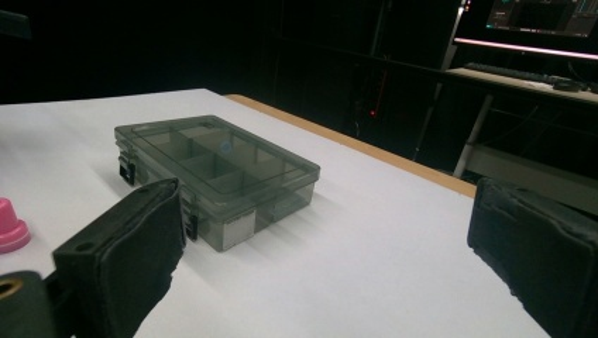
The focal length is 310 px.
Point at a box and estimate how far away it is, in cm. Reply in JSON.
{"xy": [233, 197], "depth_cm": 24.7}
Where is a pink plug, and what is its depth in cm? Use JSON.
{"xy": [16, 235], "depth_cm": 23.1}
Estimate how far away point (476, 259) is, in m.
0.30
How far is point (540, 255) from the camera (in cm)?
6.6
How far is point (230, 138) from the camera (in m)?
0.41
